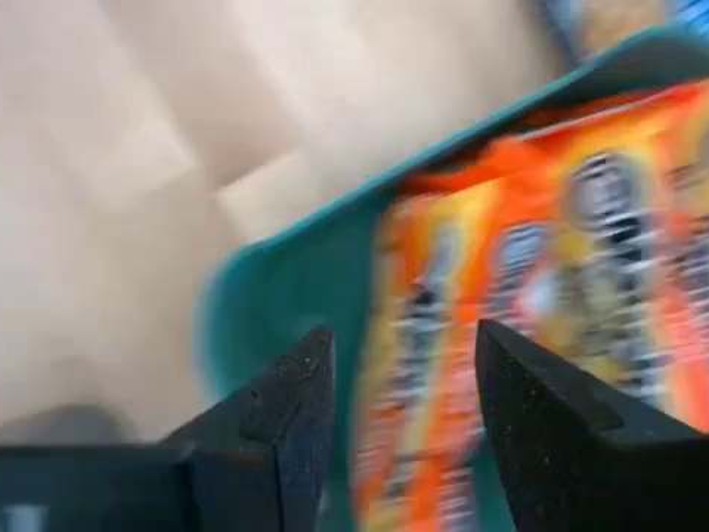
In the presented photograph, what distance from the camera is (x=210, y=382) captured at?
22.7cm

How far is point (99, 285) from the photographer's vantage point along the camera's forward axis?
0.215 meters

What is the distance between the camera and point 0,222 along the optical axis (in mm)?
206

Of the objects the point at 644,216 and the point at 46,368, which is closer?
the point at 644,216

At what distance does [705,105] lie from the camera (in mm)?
137

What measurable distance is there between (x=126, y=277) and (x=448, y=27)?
18.8 centimetres

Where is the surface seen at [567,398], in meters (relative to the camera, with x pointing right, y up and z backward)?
(0.030, -0.019, -0.067)

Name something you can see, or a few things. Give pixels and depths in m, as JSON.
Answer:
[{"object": "teal tray", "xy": [285, 297], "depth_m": 0.227}]

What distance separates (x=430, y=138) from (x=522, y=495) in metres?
0.178

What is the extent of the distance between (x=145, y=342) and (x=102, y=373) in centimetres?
2.4

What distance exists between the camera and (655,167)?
136mm

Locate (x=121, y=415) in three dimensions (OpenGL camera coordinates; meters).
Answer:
(-0.108, -0.069, -0.223)

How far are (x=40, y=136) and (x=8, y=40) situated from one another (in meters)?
0.040

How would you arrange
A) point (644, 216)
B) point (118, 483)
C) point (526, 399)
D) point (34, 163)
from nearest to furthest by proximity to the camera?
point (118, 483)
point (526, 399)
point (644, 216)
point (34, 163)

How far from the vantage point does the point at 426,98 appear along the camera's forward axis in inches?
8.90

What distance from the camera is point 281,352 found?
0.228m

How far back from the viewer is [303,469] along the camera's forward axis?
0.070 meters

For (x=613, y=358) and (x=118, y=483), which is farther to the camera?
(x=613, y=358)
